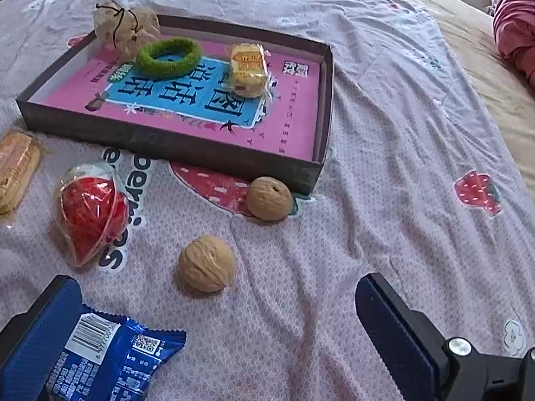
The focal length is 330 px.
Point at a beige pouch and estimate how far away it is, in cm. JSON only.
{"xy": [126, 25], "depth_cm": 36.5}
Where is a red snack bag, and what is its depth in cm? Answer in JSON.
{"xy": [91, 217], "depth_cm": 18.7}
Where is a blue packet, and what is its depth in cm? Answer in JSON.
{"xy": [102, 376], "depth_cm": 13.6}
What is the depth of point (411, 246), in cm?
22.4
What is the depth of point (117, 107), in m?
0.326
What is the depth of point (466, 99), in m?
0.391
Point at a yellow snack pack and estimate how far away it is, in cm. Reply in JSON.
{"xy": [248, 69], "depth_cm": 33.7}
